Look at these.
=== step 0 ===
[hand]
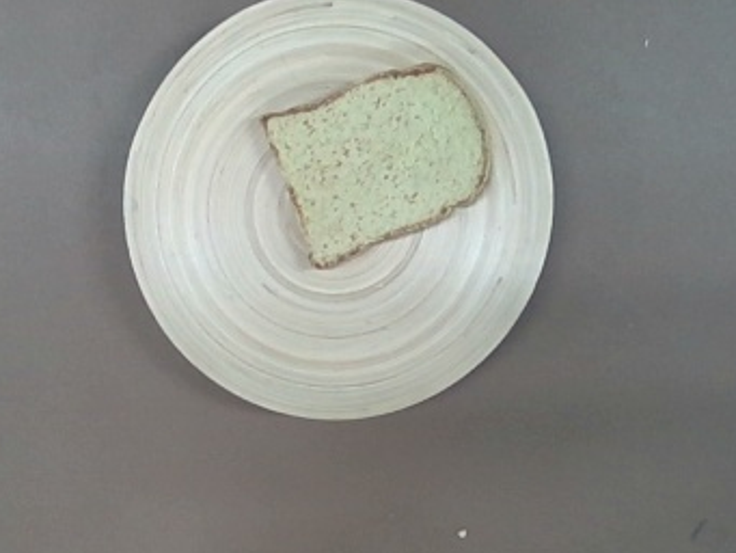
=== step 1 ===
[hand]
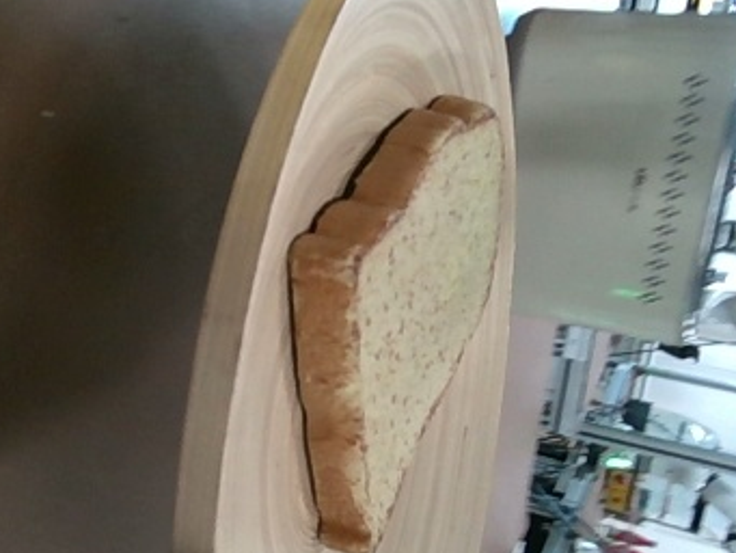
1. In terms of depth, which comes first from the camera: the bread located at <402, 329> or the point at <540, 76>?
the bread located at <402, 329>
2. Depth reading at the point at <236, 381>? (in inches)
5.5 inches
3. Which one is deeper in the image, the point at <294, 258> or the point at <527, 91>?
the point at <527, 91>
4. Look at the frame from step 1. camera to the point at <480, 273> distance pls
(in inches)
12.9 inches
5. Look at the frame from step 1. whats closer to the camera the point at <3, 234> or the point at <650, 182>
the point at <3, 234>
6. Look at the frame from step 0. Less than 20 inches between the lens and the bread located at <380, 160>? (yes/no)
no
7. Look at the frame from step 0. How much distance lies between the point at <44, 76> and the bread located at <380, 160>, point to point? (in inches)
10.1 inches
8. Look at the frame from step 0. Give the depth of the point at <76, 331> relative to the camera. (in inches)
24.7 inches
